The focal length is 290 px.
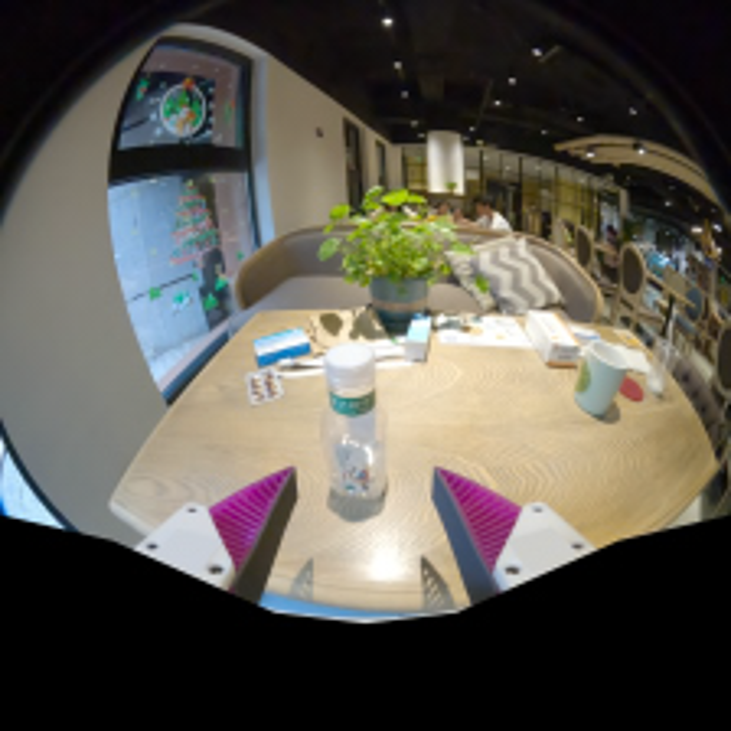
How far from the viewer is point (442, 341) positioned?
0.555m

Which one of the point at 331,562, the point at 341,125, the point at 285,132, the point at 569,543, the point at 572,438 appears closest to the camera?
the point at 569,543

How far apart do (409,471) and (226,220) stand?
1.619 meters

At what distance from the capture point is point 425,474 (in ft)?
0.992

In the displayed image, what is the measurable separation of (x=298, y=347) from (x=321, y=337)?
0.049m

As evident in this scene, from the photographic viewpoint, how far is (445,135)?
365.6 centimetres

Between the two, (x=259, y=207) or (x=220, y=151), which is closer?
(x=220, y=151)

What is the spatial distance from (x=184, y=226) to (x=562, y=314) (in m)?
1.878

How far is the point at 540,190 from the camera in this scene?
4.424 m

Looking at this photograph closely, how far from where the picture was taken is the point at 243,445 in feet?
1.142

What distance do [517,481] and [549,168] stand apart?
6.992 metres

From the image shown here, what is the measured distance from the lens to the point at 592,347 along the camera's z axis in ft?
1.127

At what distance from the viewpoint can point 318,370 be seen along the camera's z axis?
0.485m

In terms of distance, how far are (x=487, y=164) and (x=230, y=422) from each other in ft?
21.584

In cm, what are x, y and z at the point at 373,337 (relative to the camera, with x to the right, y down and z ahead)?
(1.5, -5.2, 55.7)

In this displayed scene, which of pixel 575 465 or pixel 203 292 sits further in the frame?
pixel 203 292

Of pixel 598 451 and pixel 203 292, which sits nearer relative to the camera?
pixel 598 451

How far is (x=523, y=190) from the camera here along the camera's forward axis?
4561 mm

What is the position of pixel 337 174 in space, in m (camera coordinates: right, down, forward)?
(-0.321, -2.157, 2.709)

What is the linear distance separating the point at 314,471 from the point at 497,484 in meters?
0.213

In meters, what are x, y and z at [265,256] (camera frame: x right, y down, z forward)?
(-0.533, -0.577, 1.379)

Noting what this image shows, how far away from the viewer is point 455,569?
0.666 ft

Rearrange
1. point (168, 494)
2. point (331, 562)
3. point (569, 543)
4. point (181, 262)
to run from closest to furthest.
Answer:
point (569, 543), point (331, 562), point (168, 494), point (181, 262)
